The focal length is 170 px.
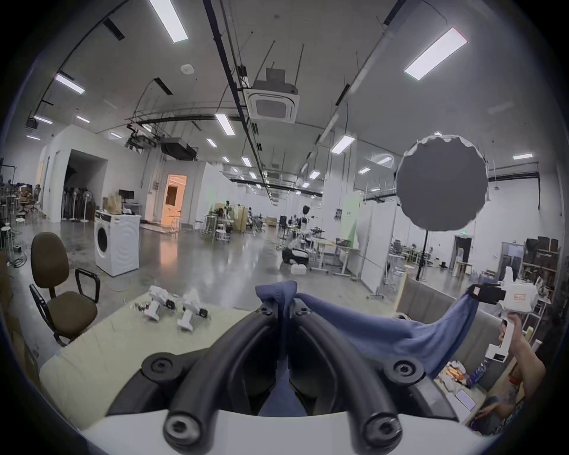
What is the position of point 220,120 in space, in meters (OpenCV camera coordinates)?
(-1.671, -2.813, 3.611)

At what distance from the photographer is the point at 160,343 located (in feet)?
1.72

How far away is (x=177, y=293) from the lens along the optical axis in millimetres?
1779

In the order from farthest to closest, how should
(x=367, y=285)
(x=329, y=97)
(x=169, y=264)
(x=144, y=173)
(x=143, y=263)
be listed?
(x=144, y=173) > (x=329, y=97) > (x=367, y=285) > (x=169, y=264) > (x=143, y=263)

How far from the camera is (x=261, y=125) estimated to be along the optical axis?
6.56 m

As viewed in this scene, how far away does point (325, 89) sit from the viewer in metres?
3.90

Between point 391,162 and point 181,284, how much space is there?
8.65 meters

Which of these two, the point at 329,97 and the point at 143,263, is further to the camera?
the point at 329,97

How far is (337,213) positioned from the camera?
621.6 centimetres

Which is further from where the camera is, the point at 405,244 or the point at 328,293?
the point at 405,244

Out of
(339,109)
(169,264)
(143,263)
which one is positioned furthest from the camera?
(339,109)

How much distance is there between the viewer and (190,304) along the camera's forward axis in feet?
2.46

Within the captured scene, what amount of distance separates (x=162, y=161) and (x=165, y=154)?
0.37 m

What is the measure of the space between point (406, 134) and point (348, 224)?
4.48 metres

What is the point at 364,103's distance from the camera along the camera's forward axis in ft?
13.15

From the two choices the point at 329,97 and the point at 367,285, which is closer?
the point at 367,285

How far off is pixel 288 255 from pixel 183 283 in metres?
2.69

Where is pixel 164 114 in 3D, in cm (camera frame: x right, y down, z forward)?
(-518.1, -492.3, 494.4)

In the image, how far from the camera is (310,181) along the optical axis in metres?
7.60

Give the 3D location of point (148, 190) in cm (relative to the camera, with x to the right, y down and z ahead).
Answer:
(-569.0, -157.2, 543.6)

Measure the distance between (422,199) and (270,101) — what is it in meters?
2.99

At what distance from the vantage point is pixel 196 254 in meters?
3.66

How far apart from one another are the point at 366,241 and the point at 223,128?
4.77 m
